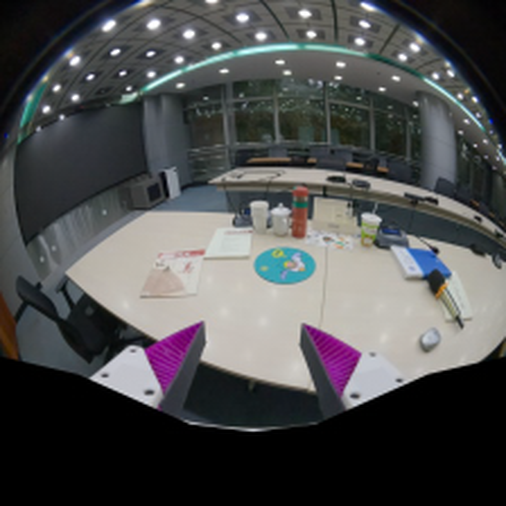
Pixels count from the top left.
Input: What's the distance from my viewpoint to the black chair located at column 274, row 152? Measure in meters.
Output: Close to 4.160 m.
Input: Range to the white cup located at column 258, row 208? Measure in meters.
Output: Close to 0.844 m.
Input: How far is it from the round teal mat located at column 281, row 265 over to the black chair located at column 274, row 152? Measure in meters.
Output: They're about 4.204 m apart.
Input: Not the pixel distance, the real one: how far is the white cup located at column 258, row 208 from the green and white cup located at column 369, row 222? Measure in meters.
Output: Just about 0.476 m.
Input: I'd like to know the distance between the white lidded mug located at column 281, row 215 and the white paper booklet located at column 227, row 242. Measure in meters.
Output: It's about 0.260 m.
